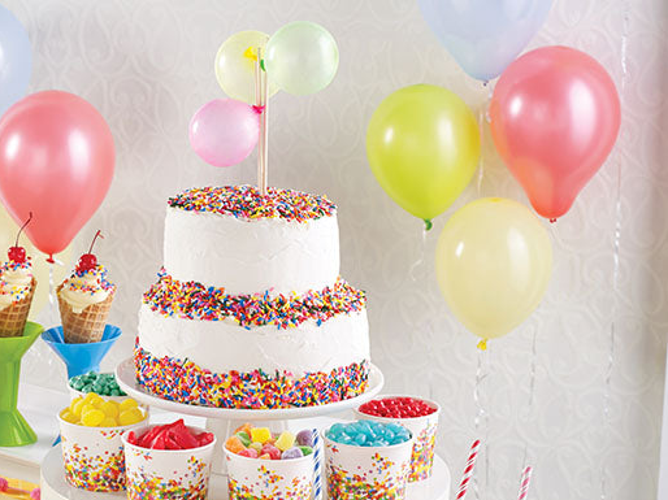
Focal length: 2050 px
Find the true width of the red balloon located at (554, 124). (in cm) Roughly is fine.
Just about 21 centimeters.
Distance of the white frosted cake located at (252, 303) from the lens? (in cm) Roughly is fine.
187 centimeters from the camera.
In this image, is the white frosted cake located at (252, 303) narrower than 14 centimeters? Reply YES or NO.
NO
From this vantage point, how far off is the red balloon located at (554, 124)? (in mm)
Approximately 2504 millimeters.
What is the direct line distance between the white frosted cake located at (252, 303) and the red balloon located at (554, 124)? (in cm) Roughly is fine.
I get 79 centimeters.
